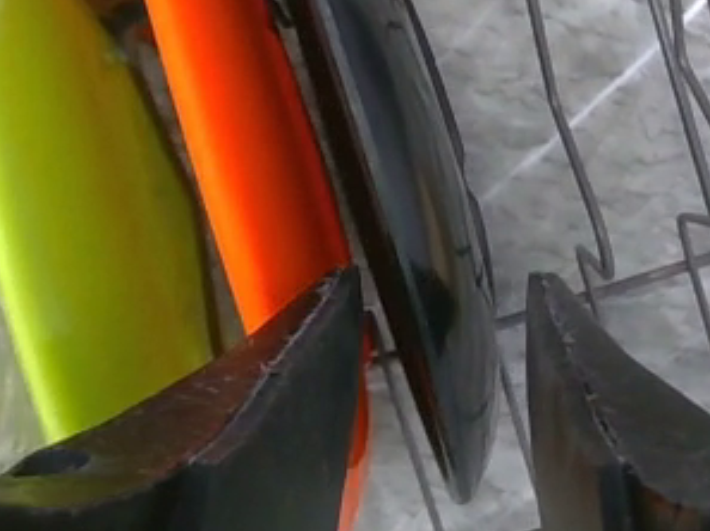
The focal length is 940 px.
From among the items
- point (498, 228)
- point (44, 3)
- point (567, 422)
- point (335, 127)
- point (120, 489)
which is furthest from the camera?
point (498, 228)

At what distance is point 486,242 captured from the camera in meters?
0.283

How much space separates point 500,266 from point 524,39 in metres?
0.070

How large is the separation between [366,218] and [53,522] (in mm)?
91

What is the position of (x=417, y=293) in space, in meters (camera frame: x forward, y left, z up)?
(0.140, -0.009, -0.004)

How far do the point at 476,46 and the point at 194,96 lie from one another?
0.157 metres

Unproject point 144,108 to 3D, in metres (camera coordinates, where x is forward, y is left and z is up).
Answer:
(0.195, 0.042, 0.032)

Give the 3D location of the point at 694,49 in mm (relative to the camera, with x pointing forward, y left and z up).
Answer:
(276, -104, 66)

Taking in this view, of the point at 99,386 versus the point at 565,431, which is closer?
the point at 565,431

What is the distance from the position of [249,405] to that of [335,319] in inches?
1.39

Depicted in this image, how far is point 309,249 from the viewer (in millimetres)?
153

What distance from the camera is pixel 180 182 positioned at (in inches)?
7.80

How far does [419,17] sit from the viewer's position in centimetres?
28.0

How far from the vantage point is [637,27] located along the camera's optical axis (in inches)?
10.88

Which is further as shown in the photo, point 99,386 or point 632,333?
point 632,333

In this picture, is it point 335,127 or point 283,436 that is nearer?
point 283,436

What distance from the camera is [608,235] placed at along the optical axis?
0.284 m

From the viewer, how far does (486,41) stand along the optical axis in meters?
0.279

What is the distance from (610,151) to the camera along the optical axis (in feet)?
0.923

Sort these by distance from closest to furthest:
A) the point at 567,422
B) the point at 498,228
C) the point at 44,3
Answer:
the point at 567,422 → the point at 44,3 → the point at 498,228

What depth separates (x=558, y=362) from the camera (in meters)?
0.103

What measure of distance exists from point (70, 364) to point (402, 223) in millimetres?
51

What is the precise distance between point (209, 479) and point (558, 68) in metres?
0.231
